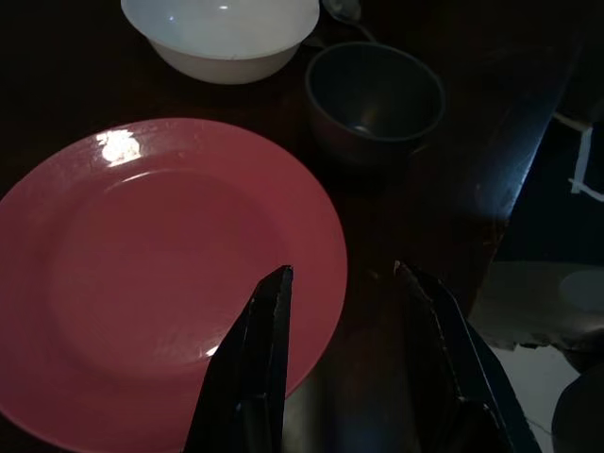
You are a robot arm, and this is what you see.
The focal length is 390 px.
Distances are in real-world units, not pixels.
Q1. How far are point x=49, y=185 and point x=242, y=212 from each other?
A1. Roughly 4.7 inches.

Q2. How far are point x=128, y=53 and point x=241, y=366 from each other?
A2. Roughly 13.9 inches.

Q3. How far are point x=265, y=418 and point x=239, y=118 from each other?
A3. Roughly 10.7 inches.

